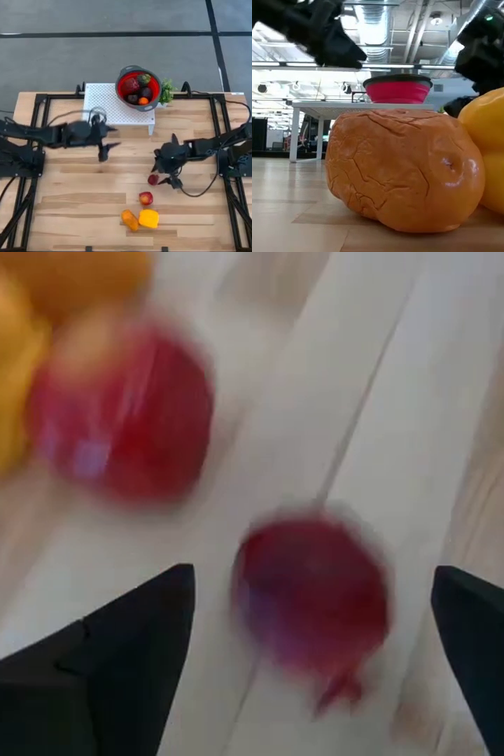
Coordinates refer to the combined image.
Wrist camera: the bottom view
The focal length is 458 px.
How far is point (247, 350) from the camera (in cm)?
20.6
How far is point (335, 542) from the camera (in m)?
0.122
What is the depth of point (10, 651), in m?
0.160
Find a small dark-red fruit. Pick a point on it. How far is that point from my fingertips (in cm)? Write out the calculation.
Where the fingertips would meet: at (316, 585), depth ~ 10.9 cm
Small dark-red fruit: at (311, 600), depth ~ 11.4 cm
Ahead = object depth - fingertip depth = 11.4 - 10.9 = 0.5 cm
Right of the fingertips ~ -0.1 cm
Down from the fingertips ~ 0.5 cm
Straight-line distance = sqrt(ahead**2 + right**2 + down**2) = sqrt(0.5**2 + (-0.1)**2 + 0.5**2) = 0.7 cm
